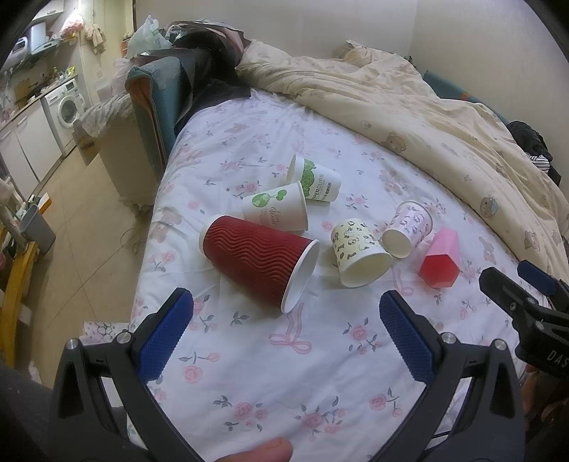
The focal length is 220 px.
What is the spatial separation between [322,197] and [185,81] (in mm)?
475

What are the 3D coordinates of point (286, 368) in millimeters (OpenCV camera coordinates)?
(1, 146, 196)

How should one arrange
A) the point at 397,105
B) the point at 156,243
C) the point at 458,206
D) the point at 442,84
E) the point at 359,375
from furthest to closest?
1. the point at 442,84
2. the point at 397,105
3. the point at 458,206
4. the point at 156,243
5. the point at 359,375

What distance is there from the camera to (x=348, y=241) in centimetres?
25.8

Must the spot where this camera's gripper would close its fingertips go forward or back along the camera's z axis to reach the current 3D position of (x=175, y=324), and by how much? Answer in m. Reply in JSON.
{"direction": "back", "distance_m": 0.043}

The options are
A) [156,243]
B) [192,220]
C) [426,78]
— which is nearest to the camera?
[156,243]

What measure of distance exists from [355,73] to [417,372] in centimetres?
119.9

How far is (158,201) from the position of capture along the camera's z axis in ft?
1.083

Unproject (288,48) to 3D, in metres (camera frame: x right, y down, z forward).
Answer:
(0.017, -1.201, 1.097)

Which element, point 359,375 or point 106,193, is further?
point 106,193

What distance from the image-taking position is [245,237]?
0.224 meters

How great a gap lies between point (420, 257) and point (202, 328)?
0.331m

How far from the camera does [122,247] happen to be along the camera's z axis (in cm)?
78.5

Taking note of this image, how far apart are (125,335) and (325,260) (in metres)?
0.258

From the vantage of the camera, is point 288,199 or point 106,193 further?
point 106,193

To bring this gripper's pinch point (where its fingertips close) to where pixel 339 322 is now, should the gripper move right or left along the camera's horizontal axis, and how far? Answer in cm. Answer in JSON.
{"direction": "right", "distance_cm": 6.5}

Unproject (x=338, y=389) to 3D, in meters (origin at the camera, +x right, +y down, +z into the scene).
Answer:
(0.057, 0.173, 0.184)

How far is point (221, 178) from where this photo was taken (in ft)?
1.228

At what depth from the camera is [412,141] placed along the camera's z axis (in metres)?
0.440

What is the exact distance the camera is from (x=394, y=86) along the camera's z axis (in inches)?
33.32

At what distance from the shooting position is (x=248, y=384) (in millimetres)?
177

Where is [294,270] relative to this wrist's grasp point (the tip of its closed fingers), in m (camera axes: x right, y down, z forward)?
(0.008, 0.003, 0.061)

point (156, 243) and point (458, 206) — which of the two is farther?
point (458, 206)

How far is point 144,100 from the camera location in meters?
0.325

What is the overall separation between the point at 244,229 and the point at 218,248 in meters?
0.036

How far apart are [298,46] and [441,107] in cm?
101.5

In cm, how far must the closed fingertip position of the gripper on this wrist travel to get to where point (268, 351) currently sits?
12.5
